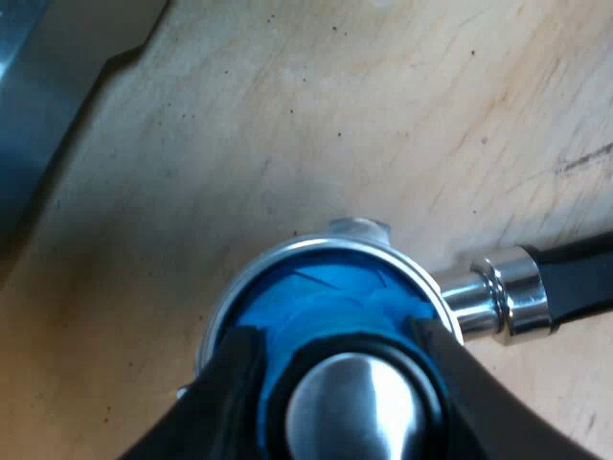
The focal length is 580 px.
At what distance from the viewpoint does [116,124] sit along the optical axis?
0.470 feet

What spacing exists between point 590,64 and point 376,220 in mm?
76

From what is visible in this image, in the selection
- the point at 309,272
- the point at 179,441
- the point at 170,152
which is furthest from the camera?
the point at 170,152

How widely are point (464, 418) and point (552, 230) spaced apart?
3.77 inches

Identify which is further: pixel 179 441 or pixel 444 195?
pixel 444 195

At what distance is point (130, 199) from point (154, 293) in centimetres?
2.4

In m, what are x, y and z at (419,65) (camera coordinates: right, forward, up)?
(0.028, 0.155, 0.048)

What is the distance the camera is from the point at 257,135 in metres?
0.15

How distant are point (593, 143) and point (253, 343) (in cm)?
11.4

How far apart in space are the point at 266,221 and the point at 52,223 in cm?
5.2

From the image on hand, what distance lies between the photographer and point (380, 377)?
0.258 feet

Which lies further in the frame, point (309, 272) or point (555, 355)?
point (555, 355)

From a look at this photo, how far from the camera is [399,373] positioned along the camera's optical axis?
80mm

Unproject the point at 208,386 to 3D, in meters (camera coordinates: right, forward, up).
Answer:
(-0.017, 0.092, -0.022)

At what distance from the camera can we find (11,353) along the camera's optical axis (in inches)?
5.52

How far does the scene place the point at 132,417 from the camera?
5.70 inches

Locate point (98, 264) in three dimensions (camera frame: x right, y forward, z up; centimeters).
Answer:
(-5.3, 14.3, -0.5)

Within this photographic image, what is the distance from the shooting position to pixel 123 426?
0.14m

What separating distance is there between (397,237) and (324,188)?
0.92 inches

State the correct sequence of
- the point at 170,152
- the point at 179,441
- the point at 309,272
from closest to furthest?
the point at 179,441
the point at 309,272
the point at 170,152

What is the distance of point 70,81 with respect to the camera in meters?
0.14

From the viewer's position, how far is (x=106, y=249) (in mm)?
143
